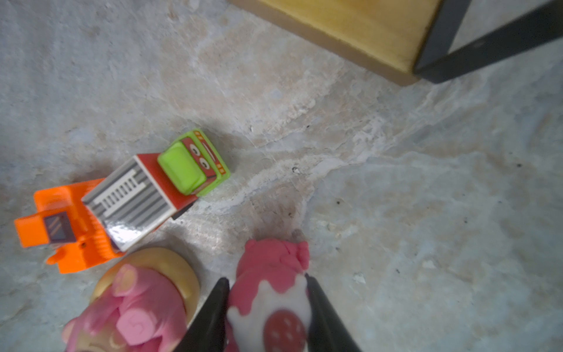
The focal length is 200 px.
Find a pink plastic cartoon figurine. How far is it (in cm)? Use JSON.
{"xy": [268, 307], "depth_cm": 6.7}
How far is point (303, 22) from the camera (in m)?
0.093
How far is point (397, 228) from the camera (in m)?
0.117
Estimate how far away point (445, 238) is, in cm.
11.8
